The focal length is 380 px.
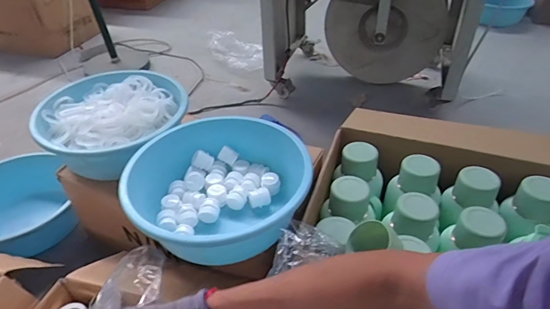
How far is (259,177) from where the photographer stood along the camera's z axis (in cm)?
85.6

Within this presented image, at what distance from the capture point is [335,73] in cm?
185.9

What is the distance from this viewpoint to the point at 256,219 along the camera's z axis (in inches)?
31.58

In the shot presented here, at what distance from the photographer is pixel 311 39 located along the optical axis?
6.539 ft

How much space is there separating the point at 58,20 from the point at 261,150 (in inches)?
62.50

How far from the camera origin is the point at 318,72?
6.169 feet

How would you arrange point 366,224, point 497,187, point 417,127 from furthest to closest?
point 417,127, point 497,187, point 366,224

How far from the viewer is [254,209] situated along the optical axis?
0.82 meters

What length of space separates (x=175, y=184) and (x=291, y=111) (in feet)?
2.94

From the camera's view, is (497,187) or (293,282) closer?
(293,282)

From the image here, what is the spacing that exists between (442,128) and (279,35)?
75.9 centimetres

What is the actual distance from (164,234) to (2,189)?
791 millimetres

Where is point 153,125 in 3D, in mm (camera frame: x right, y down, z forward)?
(-309, -74, 958)

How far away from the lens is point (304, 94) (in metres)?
1.72

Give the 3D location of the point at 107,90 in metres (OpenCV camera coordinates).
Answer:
(-0.441, -0.169, 0.994)

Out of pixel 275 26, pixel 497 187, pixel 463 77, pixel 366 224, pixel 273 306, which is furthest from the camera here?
pixel 463 77

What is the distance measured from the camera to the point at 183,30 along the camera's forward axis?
209.1cm

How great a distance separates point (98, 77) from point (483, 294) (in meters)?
1.03

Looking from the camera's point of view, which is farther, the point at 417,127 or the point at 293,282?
the point at 417,127

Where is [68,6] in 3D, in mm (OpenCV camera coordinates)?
(-983, -706, 1789)

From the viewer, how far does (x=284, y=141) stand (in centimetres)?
85.7

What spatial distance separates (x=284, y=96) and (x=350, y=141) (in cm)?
77.5

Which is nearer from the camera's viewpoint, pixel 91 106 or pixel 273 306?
pixel 273 306
